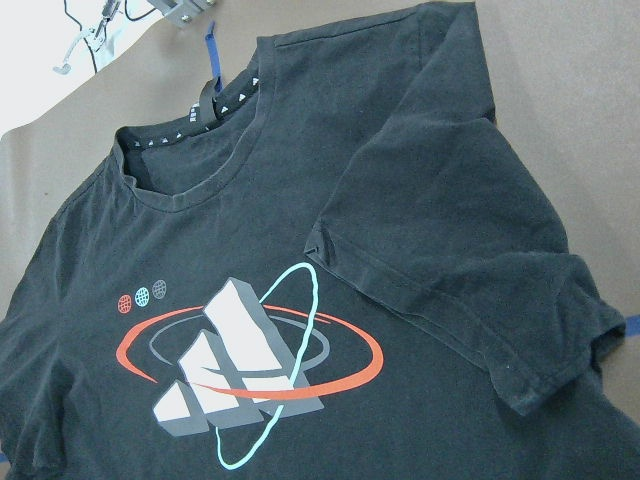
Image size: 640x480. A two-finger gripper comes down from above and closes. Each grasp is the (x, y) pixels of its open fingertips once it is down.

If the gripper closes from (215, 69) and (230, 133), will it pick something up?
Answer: No

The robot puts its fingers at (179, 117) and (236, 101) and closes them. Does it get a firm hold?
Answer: Yes

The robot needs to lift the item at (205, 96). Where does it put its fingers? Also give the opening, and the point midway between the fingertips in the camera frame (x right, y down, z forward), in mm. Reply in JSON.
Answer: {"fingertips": [[204, 75], [212, 143]], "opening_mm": 74, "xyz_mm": [-104, -120, 428]}

